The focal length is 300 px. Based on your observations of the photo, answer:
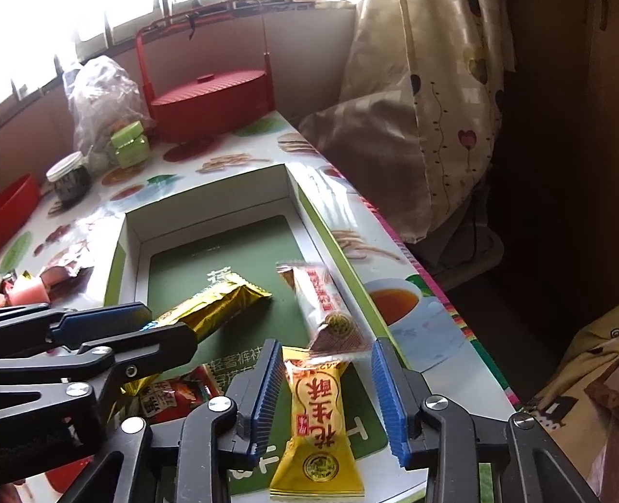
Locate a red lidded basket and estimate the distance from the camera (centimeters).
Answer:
[210, 100], 39.3 centimeters

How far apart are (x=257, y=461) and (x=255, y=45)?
2.360ft

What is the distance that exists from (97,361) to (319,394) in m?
0.090

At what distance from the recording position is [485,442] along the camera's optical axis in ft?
0.184

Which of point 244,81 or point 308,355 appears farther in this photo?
point 244,81

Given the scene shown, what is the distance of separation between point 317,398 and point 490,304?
33.01 inches

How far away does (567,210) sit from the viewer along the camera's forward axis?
21.14 inches

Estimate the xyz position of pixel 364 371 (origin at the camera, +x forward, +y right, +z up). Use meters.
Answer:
(0.143, 0.028, -0.062)

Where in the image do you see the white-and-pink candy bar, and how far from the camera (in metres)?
(321, 303), 0.153 metres

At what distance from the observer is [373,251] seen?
0.210 metres

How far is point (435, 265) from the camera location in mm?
607

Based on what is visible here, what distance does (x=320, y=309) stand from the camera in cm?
14.9

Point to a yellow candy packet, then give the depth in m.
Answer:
(318,428), 0.107 m

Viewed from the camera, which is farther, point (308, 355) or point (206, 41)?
point (206, 41)

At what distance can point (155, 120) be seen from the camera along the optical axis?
1.383ft

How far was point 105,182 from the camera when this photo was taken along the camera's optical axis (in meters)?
0.374

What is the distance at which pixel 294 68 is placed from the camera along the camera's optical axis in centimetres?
61.0

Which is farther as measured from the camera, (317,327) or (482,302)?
(482,302)

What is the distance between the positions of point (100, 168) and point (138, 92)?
149 mm

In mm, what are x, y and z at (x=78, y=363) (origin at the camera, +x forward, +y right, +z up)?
(67, -73, -33)
